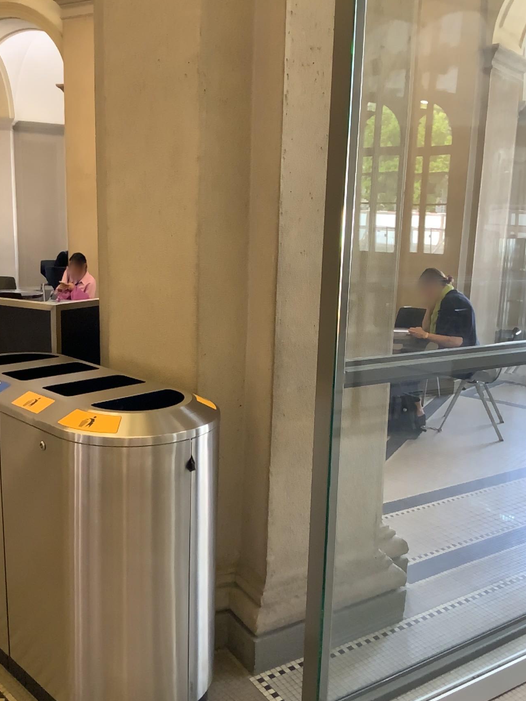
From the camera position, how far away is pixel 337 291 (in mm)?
1718

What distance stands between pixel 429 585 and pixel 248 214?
6.05ft

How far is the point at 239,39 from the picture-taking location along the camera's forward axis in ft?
7.06

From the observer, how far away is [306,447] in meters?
2.34

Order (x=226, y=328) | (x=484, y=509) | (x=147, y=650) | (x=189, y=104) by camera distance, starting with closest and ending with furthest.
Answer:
1. (x=147, y=650)
2. (x=189, y=104)
3. (x=226, y=328)
4. (x=484, y=509)

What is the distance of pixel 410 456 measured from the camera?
4556mm

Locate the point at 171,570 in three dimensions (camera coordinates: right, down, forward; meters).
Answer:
(-0.26, 0.63, 1.87)

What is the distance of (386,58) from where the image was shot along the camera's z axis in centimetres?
226

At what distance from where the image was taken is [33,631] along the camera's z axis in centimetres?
212

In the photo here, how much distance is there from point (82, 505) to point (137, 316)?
914 mm

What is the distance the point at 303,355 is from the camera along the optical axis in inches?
90.0

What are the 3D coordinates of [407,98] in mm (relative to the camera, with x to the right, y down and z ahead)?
(519, -904, 2340)

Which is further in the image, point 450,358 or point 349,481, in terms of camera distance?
point 349,481

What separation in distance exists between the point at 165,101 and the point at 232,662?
6.54 feet

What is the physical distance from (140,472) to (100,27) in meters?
1.67

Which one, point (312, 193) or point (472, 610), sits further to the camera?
point (472, 610)

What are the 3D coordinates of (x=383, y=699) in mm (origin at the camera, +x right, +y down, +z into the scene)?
(401, 1164, 2188)

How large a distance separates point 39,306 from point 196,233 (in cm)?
102

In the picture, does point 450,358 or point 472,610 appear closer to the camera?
point 450,358

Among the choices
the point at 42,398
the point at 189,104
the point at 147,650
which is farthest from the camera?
the point at 189,104

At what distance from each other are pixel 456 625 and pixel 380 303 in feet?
4.35

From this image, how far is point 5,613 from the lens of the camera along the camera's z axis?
7.53 feet

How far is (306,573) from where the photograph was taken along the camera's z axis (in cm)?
228
